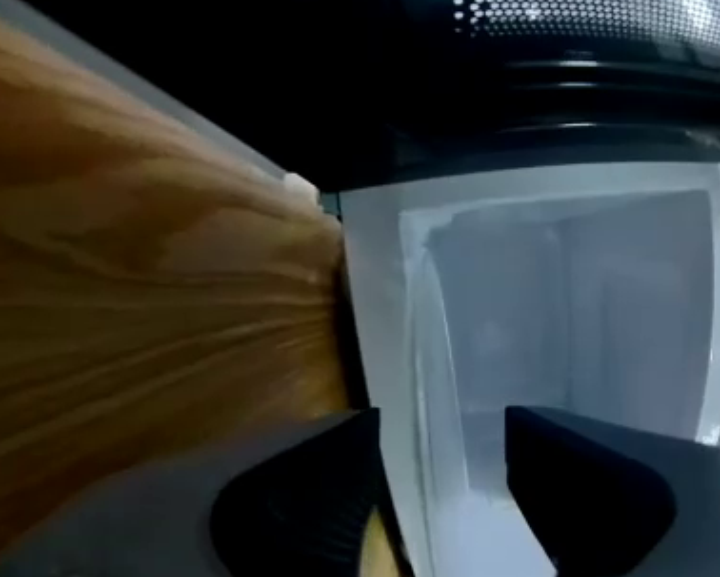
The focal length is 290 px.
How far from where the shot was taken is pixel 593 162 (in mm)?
91

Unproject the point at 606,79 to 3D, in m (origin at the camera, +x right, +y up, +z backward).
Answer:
(0.071, 0.066, -0.053)

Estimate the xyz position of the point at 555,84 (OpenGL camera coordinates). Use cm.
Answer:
(5.4, 6.2, -6.0)

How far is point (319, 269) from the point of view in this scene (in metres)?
0.15

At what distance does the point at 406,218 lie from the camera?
5.16 inches

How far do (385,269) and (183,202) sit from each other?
0.09 m

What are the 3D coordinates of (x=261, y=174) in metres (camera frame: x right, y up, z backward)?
(-0.039, 0.043, -0.109)

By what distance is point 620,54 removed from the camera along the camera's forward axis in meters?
0.04

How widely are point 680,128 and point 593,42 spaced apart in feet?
0.18

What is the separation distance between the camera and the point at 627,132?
6.3 centimetres

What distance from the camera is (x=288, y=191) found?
0.13 m

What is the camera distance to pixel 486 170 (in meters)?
0.11

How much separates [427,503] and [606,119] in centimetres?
23.6

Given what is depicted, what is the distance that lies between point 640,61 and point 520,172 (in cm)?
6.5

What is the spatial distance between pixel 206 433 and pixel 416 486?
0.15 metres

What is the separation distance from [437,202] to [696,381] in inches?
8.24

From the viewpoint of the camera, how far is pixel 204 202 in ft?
0.28

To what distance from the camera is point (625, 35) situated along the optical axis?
0.129ft
